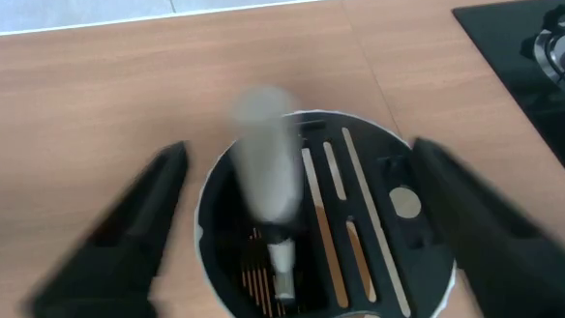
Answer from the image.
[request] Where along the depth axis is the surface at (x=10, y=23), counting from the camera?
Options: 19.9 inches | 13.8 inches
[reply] 19.9 inches
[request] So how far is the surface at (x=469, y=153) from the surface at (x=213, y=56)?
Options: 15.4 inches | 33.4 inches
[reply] 15.4 inches
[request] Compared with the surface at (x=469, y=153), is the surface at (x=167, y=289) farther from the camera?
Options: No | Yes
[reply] No
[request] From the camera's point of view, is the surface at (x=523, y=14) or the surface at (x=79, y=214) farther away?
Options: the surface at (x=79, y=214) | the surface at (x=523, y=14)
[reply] the surface at (x=523, y=14)
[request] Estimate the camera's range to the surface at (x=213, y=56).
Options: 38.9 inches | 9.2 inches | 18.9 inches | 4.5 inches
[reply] 18.9 inches
